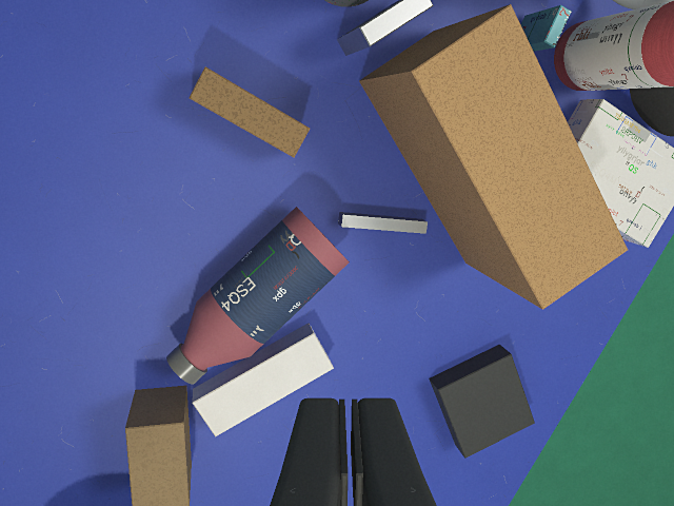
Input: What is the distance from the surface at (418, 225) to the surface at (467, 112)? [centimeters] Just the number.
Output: 15
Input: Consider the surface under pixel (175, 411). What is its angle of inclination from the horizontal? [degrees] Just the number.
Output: 90
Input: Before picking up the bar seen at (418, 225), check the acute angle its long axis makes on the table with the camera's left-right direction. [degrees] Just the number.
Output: 7
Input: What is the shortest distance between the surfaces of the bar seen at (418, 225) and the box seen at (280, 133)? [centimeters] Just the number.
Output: 6
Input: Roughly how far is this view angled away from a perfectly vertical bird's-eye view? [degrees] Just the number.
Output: 18
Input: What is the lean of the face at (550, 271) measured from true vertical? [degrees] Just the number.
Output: 90
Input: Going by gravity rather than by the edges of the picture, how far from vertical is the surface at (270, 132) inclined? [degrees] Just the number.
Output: 90
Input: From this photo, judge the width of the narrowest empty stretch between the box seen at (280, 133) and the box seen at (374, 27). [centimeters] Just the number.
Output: 6
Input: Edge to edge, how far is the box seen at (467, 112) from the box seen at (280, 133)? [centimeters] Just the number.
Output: 6
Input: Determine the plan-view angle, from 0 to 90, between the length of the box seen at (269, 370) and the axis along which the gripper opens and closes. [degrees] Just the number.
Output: 28
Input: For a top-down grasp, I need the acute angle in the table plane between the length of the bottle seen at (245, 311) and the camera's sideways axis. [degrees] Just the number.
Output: 42
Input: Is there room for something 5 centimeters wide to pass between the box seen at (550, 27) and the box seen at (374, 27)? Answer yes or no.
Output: Yes.
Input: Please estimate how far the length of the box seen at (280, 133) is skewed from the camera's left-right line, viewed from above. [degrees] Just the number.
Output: 30
